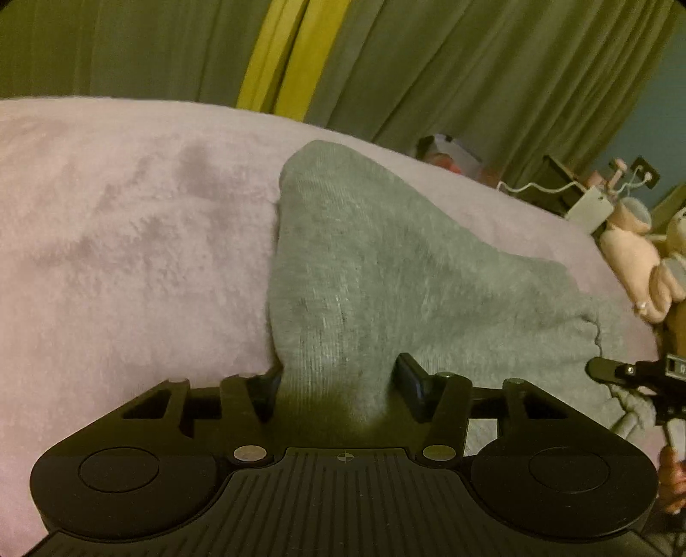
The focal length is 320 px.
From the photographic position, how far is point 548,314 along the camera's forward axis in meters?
0.212

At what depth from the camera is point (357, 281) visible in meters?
0.142

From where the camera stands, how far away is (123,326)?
0.124 metres

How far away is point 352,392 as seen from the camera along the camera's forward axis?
0.123 metres

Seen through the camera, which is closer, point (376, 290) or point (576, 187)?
point (376, 290)

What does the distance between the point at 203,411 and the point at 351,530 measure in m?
0.060

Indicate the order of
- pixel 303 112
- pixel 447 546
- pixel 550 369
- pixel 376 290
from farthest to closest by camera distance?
pixel 303 112
pixel 550 369
pixel 376 290
pixel 447 546

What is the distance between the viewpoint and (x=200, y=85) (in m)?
0.753

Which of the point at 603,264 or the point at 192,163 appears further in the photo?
the point at 603,264

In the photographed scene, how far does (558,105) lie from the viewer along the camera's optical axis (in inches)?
37.38

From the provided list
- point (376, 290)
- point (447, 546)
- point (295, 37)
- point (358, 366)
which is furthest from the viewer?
point (295, 37)

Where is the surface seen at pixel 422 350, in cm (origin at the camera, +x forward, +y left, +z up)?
(16.3, -4.0, -3.6)

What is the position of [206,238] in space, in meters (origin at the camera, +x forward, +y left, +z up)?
(0.174, 0.083, 0.026)

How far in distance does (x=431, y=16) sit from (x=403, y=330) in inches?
40.21

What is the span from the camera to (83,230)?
0.140m

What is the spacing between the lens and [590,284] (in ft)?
1.202

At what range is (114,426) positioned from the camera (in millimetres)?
57

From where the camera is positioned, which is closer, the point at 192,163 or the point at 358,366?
the point at 358,366

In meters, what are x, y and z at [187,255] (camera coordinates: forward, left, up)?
(0.162, 0.089, 0.015)

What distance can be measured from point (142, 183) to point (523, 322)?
286mm

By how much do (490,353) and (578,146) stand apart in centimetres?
152.5

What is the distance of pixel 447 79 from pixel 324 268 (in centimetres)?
107.4

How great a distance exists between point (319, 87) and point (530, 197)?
0.881 m
